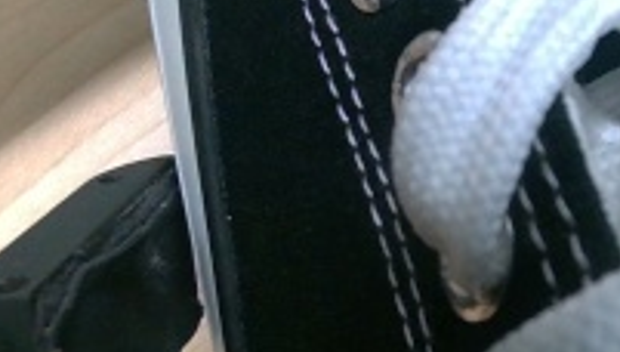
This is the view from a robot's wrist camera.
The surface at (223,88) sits 8.2 cm from the camera.
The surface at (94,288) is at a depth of 7.9 cm.
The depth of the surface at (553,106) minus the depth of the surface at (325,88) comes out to -2.1 cm.
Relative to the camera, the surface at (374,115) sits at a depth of 7.2 cm.
